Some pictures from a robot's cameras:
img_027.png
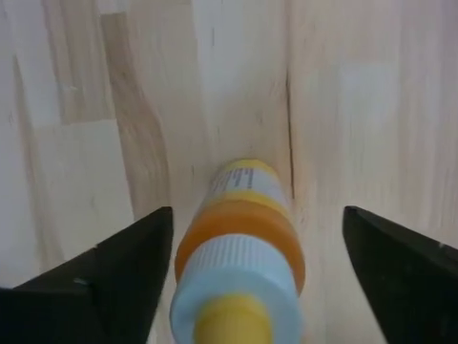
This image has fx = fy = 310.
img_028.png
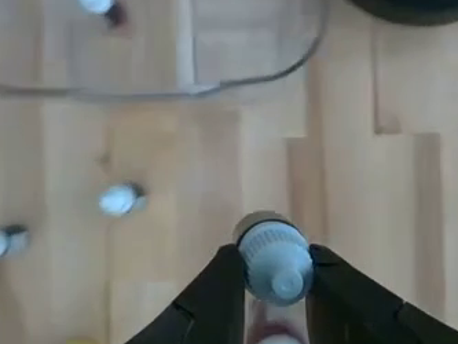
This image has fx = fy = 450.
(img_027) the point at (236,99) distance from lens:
14.5 centimeters.
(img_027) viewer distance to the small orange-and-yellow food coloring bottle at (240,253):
6.3 centimeters.
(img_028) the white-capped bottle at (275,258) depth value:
9.4 centimeters.
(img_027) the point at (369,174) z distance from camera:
14.7 centimeters.
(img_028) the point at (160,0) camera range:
30.4 centimeters.
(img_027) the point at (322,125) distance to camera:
14.4 centimeters.
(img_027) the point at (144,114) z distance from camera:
15.0 centimeters.
